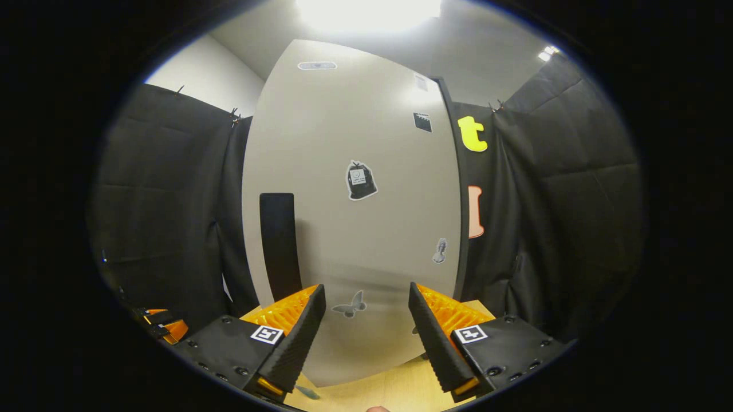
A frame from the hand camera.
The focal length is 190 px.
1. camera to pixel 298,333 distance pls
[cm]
The camera is 7.4 centimeters from pixel 298,333.
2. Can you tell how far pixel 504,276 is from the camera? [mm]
About 763 millimeters.
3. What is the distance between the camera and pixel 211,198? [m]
0.752 meters or so.
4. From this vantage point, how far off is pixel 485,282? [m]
Roughly 0.812 meters from the viewpoint.
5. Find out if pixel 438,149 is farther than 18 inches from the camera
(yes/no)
No
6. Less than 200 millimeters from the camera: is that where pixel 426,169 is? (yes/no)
No
